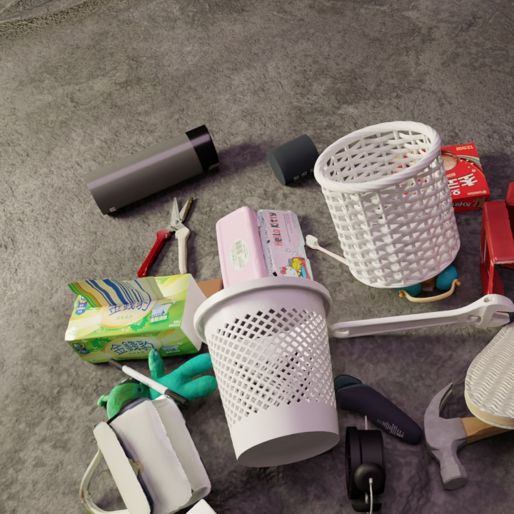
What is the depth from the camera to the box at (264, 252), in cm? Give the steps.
Edges: (217, 246), (305, 246)
Real size across the line of sight: about 14.5 cm
Size in pixels = 305 - 217 = 88 px
Focal length: about 660 px
Depth = focal length * real size / size in pixels = 660 * 14.5 / 88 = 108.8 cm
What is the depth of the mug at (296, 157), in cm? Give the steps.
Edges: (272, 169), (317, 149)
Real size across the line of sight: about 9.3 cm
Size in pixels = sqrt((317 - 272)^2 + (169 - 149)^2) = 49 px
Depth = focal length * real size / size in pixels = 660 * 9.3 / 49 = 125.3 cm
